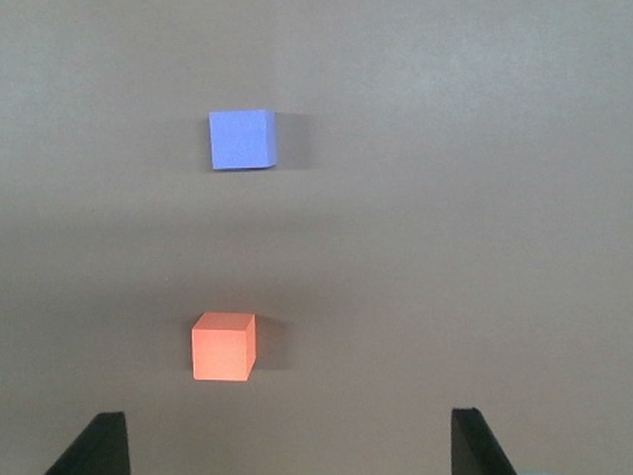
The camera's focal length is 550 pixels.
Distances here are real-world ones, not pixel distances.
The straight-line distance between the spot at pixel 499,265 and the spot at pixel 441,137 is 16.4 cm.
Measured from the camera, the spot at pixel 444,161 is 61.9 cm away.
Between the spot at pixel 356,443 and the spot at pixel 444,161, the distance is 36.7 cm.
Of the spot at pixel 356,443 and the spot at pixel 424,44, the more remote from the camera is the spot at pixel 356,443.
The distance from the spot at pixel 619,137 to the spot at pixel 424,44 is 23.9 cm.
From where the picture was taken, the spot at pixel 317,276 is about 66.0 cm away.
